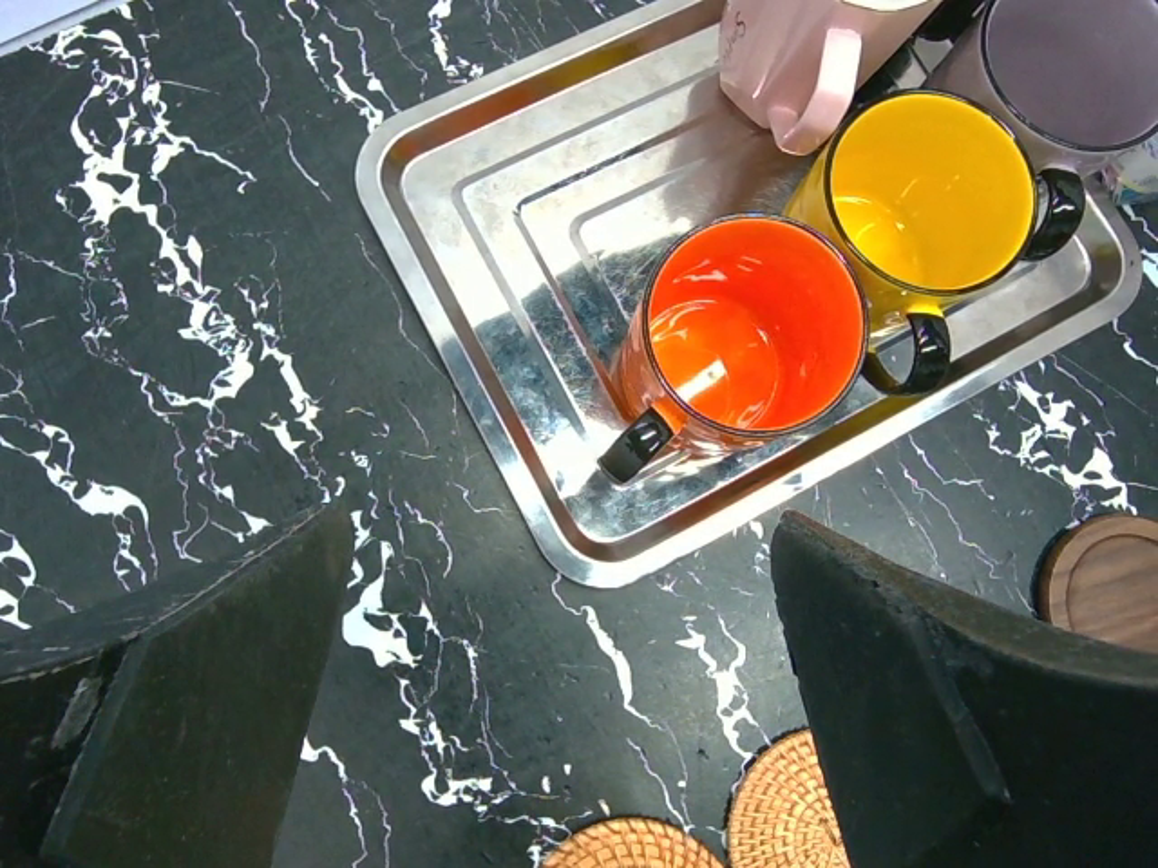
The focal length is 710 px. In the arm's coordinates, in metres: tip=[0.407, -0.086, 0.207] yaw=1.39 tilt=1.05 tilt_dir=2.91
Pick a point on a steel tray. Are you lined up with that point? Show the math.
Steel tray: pixel (525, 194)
Spot straight below the gripper: (531, 549)
Offset right in the picture ≈ -0.006 m
Offset up in the picture ≈ 0.180 m
Picture right, in the arm's axes = (cos(yaw), sin(yaw)) = (cos(1.39), sin(1.39)) = (0.180, 0.984)
Picture up, in the arm's axes = (-sin(yaw), cos(yaw)) = (-0.984, 0.180)
Move = offset right * picture right + offset up * picture up = -0.006 * (0.180, 0.984) + 0.180 * (-0.984, 0.180) = (-0.178, 0.026) m
Target = tip + move = (0.407, -0.086) + (-0.178, 0.026) = (0.229, -0.060) m
Length of the move = sqrt((-0.178)^2 + 0.026^2) = 0.180 m
Lined up (within 0.02 m)? 0.180 >= 0.02, so no
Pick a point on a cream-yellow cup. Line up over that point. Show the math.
Cream-yellow cup: pixel (923, 188)
Spot straight below the gripper: (531, 549)
Offset right in the picture ≈ 0.178 m
Offset up in the picture ≈ 0.166 m
Picture right, in the arm's axes = (cos(yaw), sin(yaw)) = (cos(1.39), sin(1.39)) = (0.180, 0.984)
Picture up, in the arm's axes = (-sin(yaw), cos(yaw)) = (-0.984, 0.180)
Move = offset right * picture right + offset up * picture up = 0.178 * (0.180, 0.984) + 0.166 * (-0.984, 0.180) = (-0.131, 0.205) m
Target = tip + move = (0.407, -0.086) + (-0.131, 0.205) = (0.276, 0.119) m
Length of the move = sqrt((-0.131)^2 + 0.205^2) = 0.243 m
Lined up before moving (within 0.02 m)? 0.243 >= 0.02, so no
